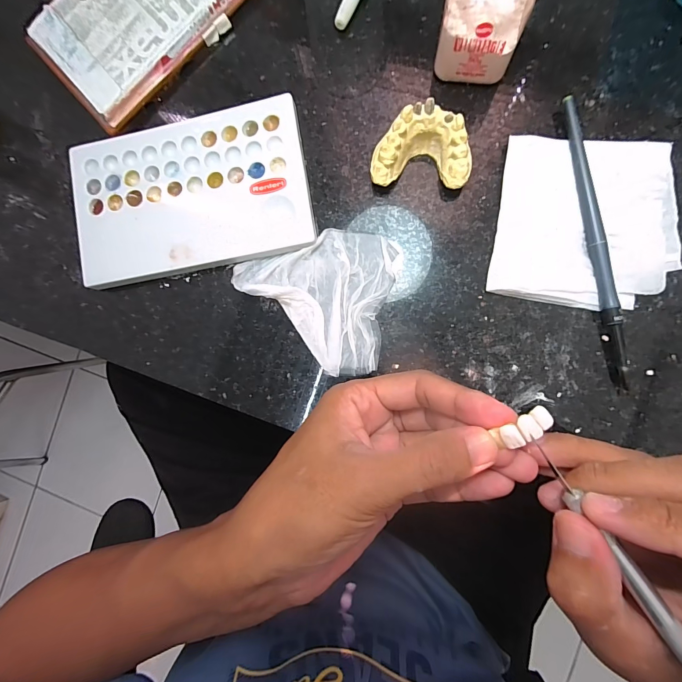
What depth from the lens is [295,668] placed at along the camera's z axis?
230 mm

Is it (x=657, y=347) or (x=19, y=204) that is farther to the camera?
(x=19, y=204)

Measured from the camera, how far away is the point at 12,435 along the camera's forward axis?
3.450 feet

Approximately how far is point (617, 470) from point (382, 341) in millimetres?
123

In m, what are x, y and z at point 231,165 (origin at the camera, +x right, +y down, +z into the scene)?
(-0.068, -0.109, 0.214)

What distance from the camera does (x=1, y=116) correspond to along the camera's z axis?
0.244m

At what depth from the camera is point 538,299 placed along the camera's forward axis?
0.651 feet

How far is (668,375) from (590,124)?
149 millimetres

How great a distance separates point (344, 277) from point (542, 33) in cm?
18.4

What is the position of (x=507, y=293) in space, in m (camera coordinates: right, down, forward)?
(0.097, -0.028, 0.201)

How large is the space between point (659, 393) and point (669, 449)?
31 mm

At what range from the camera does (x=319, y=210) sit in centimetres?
21.7

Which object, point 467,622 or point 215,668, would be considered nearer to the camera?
point 215,668

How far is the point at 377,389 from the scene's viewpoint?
0.565 ft

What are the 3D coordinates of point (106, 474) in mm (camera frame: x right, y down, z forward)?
(-752, 427, 1103)

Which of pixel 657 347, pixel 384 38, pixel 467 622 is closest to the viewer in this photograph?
pixel 657 347

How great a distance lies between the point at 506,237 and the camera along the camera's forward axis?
0.200 m

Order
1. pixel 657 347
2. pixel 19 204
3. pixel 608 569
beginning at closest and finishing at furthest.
pixel 608 569
pixel 657 347
pixel 19 204

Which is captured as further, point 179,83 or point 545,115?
point 179,83

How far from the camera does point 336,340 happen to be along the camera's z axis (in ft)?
0.700

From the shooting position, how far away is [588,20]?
201 mm

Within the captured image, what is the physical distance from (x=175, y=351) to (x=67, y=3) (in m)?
0.237

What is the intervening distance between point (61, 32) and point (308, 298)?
23.8cm
